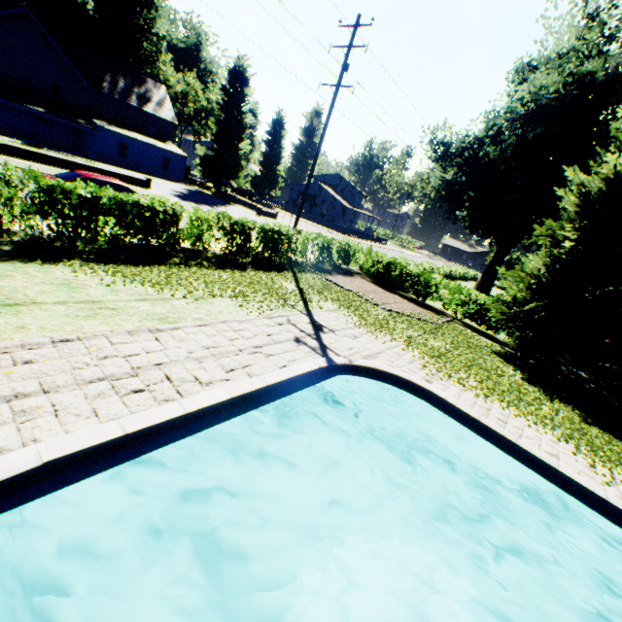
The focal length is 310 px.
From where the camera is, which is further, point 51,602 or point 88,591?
point 88,591

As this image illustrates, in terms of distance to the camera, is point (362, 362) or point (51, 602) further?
point (362, 362)

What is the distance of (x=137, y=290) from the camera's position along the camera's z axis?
7.96 meters

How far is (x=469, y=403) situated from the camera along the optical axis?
8.12 metres

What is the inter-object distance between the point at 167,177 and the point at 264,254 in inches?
1269

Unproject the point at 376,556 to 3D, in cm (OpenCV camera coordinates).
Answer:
(139, 521, 661)

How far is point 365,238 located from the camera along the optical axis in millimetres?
53812

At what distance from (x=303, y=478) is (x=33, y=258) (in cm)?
876

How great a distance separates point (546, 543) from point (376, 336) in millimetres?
6346

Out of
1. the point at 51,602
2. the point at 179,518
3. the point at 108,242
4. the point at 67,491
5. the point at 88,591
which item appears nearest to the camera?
the point at 67,491

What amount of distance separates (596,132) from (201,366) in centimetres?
3431

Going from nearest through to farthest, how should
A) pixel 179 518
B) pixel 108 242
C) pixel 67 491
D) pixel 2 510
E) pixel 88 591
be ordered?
pixel 2 510, pixel 67 491, pixel 88 591, pixel 179 518, pixel 108 242

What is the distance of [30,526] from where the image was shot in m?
3.62

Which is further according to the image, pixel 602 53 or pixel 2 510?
pixel 602 53

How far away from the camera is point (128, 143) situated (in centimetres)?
3538

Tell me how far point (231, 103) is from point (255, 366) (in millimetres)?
40904

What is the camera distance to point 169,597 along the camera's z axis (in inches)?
197

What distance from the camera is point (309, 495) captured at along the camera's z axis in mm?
7570

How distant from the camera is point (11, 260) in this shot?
723cm

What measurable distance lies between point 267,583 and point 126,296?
6634mm

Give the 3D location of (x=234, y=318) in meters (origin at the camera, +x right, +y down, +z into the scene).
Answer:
(-2.03, 0.19, 8.29)

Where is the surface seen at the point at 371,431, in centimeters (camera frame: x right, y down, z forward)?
(174, 344, 891)

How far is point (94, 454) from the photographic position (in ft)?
12.6
